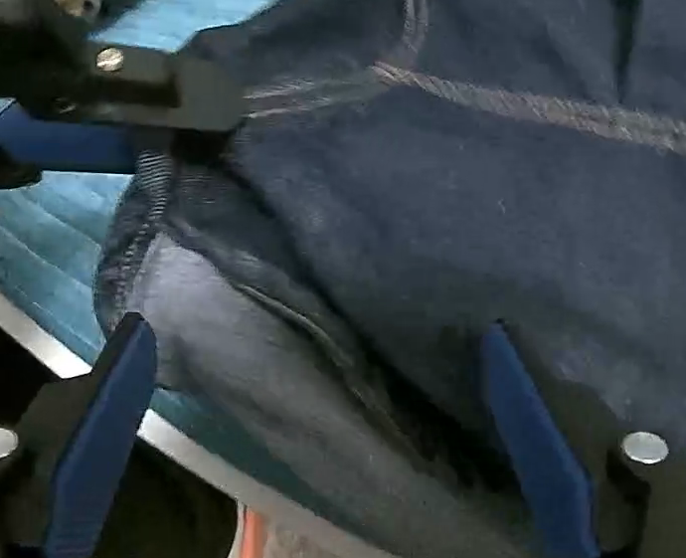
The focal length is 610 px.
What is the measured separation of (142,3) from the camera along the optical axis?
311 mm

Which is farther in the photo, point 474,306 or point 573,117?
point 573,117

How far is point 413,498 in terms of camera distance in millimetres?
150

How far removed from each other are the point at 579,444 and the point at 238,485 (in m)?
0.144

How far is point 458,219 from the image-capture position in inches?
6.13

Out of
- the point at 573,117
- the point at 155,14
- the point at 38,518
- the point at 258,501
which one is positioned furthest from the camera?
the point at 155,14

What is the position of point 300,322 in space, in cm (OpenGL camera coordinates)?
(-1.0, -1.0, -14.6)

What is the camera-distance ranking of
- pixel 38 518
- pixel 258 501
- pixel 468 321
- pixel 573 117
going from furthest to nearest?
pixel 258 501 → pixel 573 117 → pixel 468 321 → pixel 38 518

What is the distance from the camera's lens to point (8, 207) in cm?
26.6

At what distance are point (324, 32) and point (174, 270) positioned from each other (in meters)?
0.101

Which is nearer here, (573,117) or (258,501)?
(573,117)

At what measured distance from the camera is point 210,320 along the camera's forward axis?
0.490 feet

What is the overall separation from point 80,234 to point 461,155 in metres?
0.168

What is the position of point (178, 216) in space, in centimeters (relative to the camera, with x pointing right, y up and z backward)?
(-4.1, 1.5, -15.0)

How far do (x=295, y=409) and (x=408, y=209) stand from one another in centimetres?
5.8

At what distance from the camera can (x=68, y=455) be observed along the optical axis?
0.077 metres

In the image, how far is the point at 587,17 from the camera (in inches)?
7.21

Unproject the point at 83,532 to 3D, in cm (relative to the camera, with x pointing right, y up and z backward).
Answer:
(-3.5, -3.7, -7.6)

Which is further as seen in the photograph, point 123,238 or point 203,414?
point 203,414

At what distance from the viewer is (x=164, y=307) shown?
15.2 centimetres

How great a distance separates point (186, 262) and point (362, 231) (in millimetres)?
45

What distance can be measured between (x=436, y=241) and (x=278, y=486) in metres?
0.100

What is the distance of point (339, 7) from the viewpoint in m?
0.205
